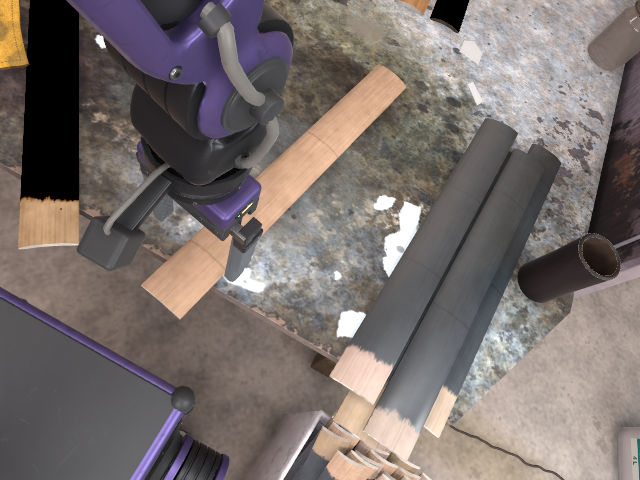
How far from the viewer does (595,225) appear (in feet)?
2.135

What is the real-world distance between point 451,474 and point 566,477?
0.362 m

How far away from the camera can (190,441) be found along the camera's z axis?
61.8 cm

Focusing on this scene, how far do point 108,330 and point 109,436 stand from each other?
621 mm

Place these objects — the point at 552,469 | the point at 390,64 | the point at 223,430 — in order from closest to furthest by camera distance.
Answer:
1. the point at 390,64
2. the point at 223,430
3. the point at 552,469

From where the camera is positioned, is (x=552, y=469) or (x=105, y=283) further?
(x=552, y=469)

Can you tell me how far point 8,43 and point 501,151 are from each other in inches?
25.59

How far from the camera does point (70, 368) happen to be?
1.810ft

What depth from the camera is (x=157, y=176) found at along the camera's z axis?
0.248m

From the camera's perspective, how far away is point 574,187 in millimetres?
674

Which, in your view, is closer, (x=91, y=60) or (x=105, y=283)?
(x=91, y=60)

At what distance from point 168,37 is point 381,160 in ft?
1.578

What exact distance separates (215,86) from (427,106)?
21.27 inches

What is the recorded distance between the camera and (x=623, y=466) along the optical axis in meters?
1.287

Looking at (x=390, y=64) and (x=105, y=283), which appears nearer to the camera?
(x=390, y=64)

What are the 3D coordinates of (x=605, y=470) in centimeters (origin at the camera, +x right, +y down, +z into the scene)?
(83.5, 67.4, 129.3)

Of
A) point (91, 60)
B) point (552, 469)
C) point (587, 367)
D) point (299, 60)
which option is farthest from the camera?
point (587, 367)

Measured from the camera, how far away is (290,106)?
59.4 centimetres

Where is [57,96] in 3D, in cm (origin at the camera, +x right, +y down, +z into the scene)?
(-30.0, -16.4, 50.5)

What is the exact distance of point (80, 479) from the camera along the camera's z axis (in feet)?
1.681

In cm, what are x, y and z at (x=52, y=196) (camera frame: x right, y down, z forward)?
(-27.9, -4.5, 46.1)

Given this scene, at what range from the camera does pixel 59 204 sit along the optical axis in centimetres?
46.0

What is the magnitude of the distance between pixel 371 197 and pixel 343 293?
0.451ft
